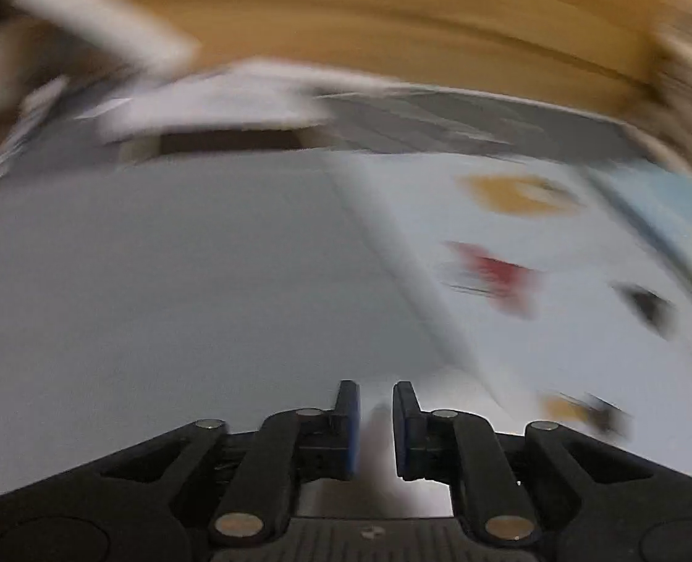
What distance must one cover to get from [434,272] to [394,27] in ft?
1.25

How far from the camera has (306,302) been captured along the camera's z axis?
289 mm

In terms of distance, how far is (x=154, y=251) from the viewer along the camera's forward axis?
11.47 inches

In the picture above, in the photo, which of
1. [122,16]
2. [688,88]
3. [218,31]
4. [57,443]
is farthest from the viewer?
[688,88]

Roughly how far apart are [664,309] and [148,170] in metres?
0.49

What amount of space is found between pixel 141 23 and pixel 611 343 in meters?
0.52

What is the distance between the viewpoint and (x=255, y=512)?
63 mm

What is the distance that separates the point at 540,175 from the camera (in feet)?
1.62

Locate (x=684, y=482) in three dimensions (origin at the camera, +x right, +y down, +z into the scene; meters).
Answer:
(0.058, 0.035, 0.058)

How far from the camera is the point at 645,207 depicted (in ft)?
1.64

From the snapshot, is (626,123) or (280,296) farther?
(626,123)

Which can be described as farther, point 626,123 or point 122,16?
point 626,123

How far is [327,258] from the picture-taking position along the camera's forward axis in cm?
32.2

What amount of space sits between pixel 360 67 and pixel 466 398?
1.522ft

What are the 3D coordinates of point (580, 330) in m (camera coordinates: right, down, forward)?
(0.182, 0.039, 0.323)

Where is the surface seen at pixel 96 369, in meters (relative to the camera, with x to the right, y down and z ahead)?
(-0.137, 0.048, 0.222)

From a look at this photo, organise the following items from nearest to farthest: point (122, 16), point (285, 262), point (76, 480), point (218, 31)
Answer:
point (76, 480) < point (285, 262) < point (122, 16) < point (218, 31)

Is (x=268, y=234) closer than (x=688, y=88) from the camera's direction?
Yes

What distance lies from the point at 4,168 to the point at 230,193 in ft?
0.72

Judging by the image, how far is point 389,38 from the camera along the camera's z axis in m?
0.54

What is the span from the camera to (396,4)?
51.0 cm

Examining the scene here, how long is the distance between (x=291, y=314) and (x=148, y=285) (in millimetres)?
93

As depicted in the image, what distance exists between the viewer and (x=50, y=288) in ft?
0.82
